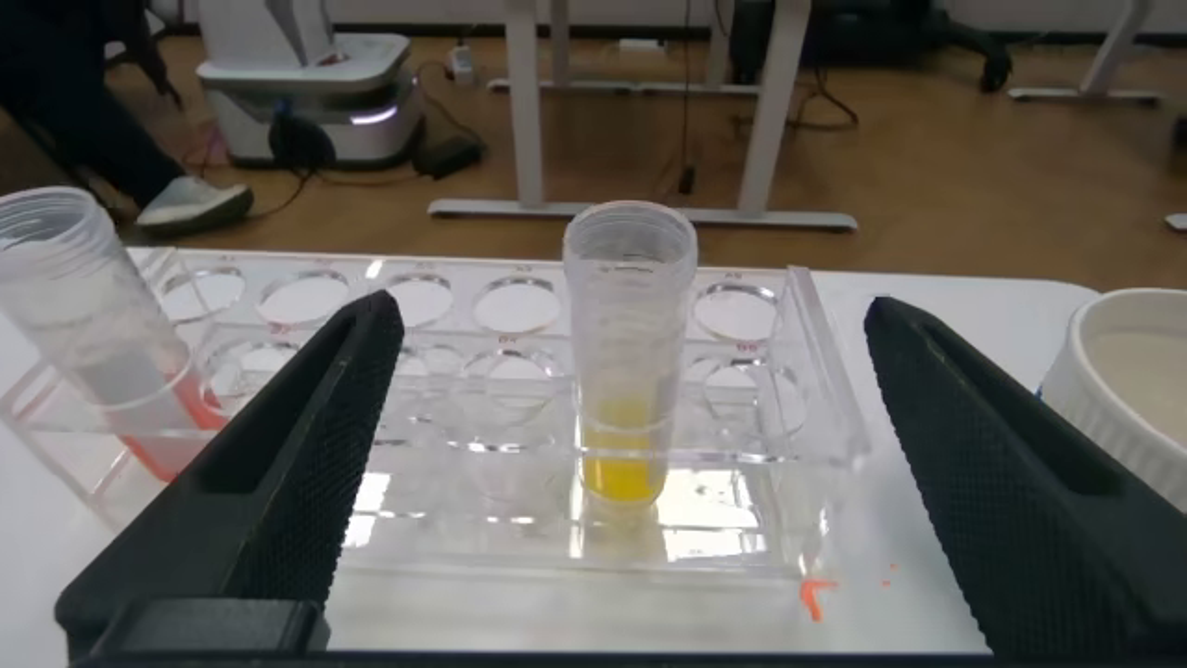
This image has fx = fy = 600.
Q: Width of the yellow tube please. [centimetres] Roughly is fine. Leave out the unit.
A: 3
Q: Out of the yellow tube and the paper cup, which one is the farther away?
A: paper cup
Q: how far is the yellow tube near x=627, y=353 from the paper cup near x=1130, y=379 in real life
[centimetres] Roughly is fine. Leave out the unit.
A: 15
